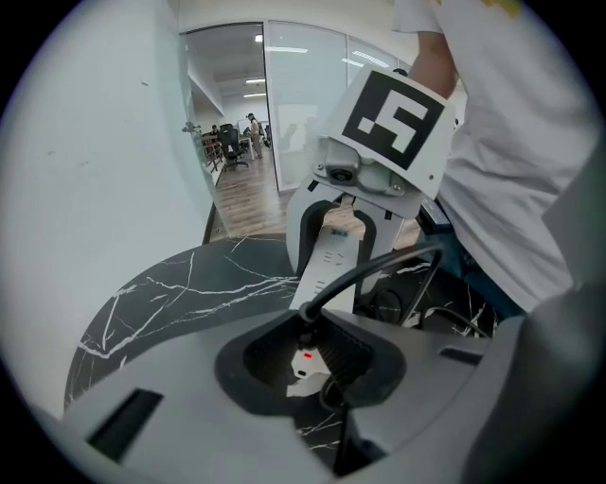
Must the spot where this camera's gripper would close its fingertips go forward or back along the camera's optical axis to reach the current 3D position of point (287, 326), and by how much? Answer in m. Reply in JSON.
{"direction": "back", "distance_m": 0.023}

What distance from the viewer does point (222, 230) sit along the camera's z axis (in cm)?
152.3

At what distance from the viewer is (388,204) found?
11.4cm

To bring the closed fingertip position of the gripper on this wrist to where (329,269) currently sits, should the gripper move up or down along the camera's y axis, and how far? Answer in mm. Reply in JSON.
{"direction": "up", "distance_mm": 24}

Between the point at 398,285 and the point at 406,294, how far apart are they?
17 mm

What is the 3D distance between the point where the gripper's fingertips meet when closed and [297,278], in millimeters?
77

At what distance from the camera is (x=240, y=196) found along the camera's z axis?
2.121m

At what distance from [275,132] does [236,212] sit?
3.942 ft

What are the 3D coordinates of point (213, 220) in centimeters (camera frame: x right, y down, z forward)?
(-117.4, -29.0, 165.9)

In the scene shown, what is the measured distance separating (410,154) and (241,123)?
4.511 m

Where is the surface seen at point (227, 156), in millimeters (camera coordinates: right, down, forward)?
(-1841, -2092, 2891)

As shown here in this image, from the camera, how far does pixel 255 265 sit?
20.3cm

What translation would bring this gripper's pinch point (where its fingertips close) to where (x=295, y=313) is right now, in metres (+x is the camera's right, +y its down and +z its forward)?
(-0.014, -0.001, -0.009)

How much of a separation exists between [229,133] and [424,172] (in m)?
3.875

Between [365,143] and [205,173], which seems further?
[205,173]

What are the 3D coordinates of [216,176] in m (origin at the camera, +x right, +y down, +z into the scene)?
(-1.912, -1.458, 2.660)

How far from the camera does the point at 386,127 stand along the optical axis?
6.9 cm

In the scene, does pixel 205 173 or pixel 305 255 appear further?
pixel 205 173

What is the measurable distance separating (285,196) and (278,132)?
35.56 inches

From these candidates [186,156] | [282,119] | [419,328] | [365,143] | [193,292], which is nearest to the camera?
[365,143]

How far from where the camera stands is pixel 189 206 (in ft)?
3.401

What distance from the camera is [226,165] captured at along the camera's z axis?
10.152 feet

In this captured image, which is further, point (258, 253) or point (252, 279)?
point (258, 253)

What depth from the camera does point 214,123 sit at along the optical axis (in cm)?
258.4

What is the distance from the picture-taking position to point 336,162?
9.5 centimetres

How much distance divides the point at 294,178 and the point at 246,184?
3.169 feet

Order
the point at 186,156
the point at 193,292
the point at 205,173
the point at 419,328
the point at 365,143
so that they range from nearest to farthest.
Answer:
the point at 365,143 < the point at 419,328 < the point at 193,292 < the point at 186,156 < the point at 205,173
